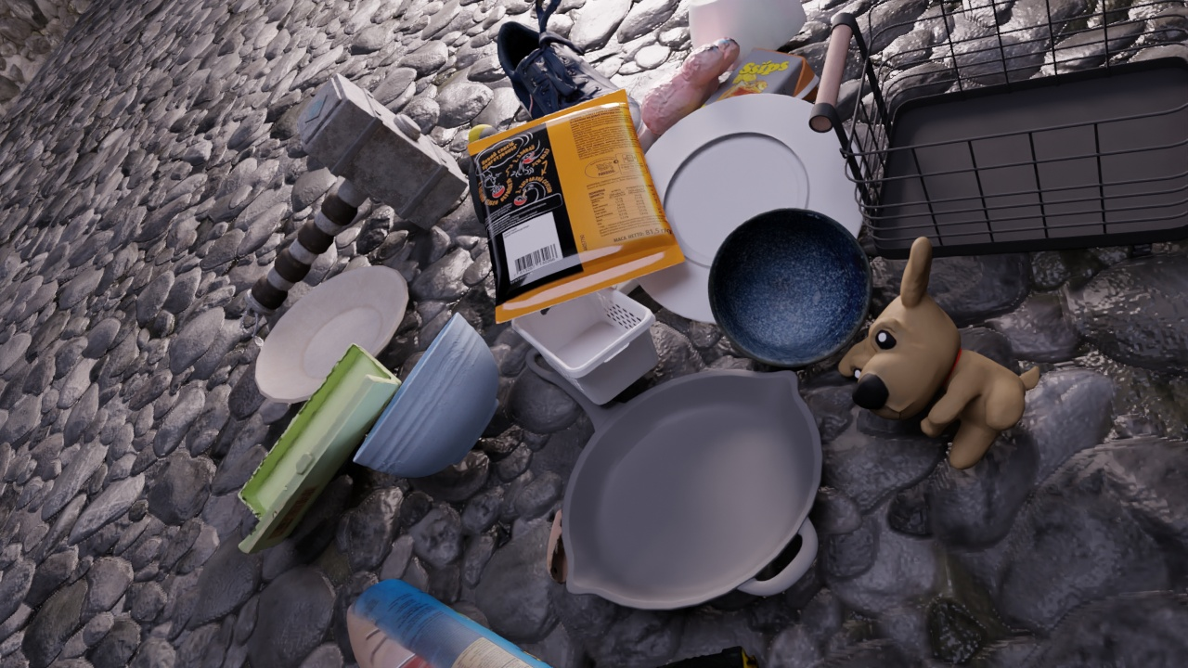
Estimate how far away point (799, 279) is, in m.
0.602
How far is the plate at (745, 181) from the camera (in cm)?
70.5
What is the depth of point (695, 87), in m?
0.779
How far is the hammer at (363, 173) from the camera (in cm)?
96.4
